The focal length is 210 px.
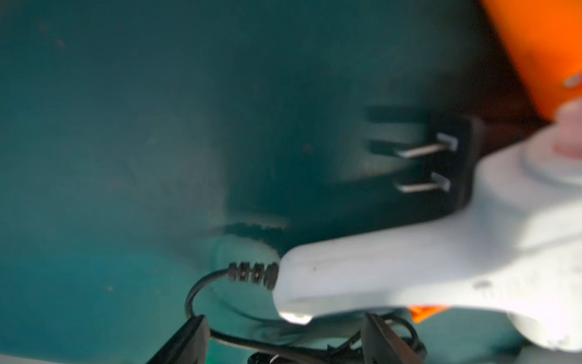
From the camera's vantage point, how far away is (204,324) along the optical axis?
85 mm

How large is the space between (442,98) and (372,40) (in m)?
0.028

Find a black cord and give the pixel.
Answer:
[250,343]

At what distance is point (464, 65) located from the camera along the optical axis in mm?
64

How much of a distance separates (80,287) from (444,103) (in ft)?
0.688

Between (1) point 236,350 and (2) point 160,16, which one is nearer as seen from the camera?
(2) point 160,16

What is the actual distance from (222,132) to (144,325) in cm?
15.0

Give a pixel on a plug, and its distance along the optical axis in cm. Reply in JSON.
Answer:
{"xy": [445, 159], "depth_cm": 7.0}

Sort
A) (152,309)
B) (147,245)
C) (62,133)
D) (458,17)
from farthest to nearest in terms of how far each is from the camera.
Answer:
1. (152,309)
2. (147,245)
3. (62,133)
4. (458,17)

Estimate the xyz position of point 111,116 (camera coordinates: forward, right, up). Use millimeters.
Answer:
(78, -66, 23)

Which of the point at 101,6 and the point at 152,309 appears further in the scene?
the point at 152,309

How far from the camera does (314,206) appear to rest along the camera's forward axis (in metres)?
0.087

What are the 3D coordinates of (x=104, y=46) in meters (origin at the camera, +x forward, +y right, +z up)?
(0.069, -0.059, 0.040)

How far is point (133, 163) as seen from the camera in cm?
8.6

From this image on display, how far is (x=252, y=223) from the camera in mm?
94

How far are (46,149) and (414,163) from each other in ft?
0.480

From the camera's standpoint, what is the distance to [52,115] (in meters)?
0.080

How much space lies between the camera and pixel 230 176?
85 millimetres

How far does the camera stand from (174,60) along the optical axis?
0.069 m
